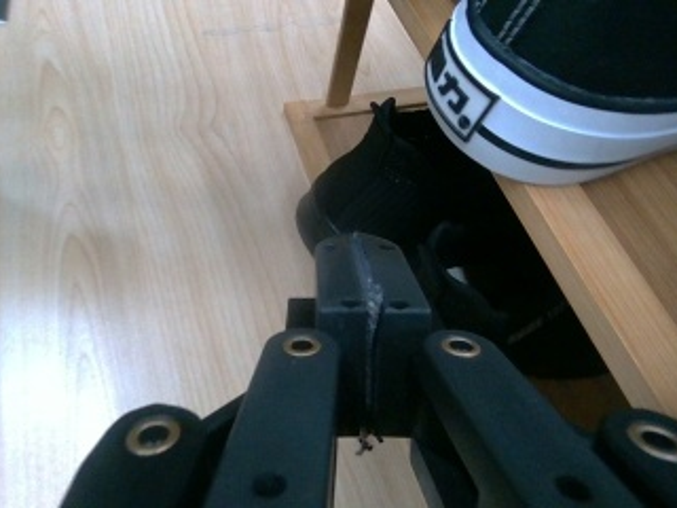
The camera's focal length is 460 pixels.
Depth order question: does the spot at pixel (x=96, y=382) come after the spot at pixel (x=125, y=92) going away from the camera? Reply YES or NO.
NO.
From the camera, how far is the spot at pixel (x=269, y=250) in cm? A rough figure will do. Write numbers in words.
Thirty-three centimetres.
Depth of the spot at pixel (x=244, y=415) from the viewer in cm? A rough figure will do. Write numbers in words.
Six centimetres.
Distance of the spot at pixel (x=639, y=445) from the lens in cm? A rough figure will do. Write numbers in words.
Six centimetres.
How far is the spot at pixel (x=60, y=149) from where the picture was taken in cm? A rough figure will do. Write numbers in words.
Thirty-four centimetres.
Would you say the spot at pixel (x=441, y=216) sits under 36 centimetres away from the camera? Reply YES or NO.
YES.
